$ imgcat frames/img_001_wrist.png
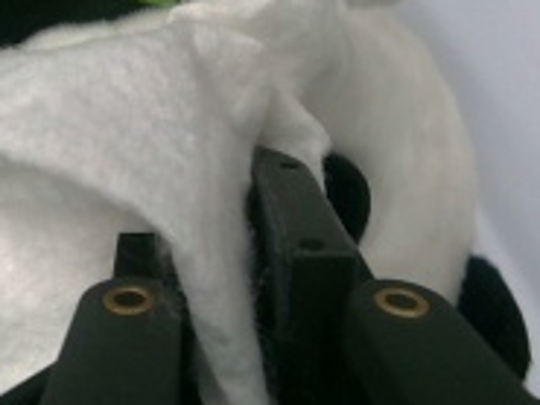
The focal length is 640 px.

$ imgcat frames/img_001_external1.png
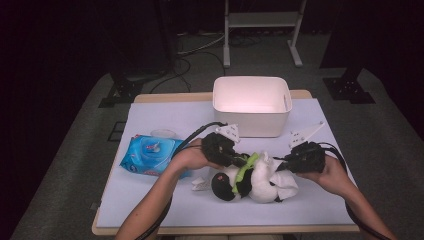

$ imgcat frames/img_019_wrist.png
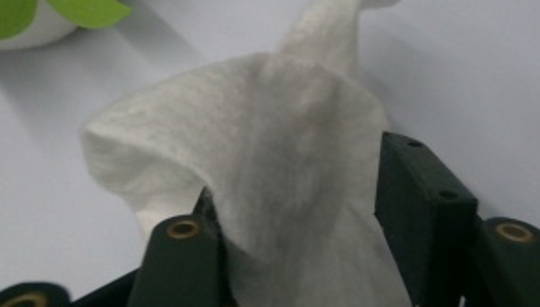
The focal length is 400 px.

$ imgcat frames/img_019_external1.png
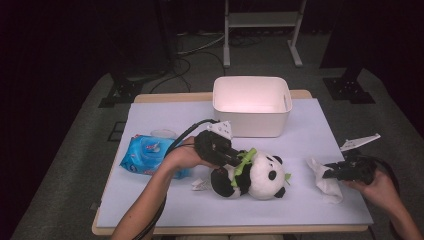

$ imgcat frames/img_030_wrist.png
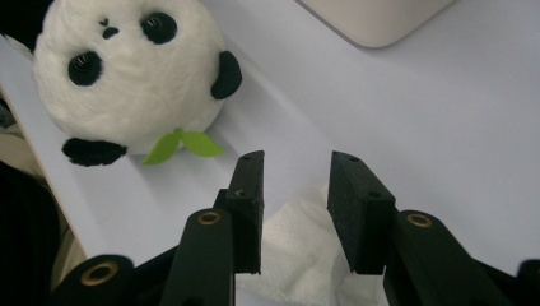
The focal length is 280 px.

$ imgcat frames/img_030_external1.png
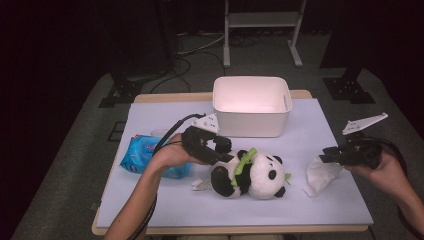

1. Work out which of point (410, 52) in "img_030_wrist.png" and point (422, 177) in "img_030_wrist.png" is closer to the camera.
Point (422, 177) in "img_030_wrist.png"
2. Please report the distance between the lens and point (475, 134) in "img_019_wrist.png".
13.6 centimeters
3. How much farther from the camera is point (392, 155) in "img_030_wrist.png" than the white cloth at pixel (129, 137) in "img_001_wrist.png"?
13.7 centimeters
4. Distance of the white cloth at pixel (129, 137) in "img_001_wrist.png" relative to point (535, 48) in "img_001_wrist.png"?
21.2 centimeters
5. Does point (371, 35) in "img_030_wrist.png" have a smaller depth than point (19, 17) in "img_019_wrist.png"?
No
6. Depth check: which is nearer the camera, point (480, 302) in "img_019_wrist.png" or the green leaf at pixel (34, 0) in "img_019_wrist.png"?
Point (480, 302) in "img_019_wrist.png"
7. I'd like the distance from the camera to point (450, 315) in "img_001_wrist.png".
7.1 centimeters
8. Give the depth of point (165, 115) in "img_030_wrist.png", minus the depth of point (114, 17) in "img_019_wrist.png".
2.7 centimeters
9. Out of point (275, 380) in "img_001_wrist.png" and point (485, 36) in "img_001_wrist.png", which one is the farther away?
Point (485, 36) in "img_001_wrist.png"
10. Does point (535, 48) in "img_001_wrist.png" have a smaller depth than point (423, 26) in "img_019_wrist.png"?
No
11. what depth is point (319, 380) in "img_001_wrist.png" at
8.1 centimeters
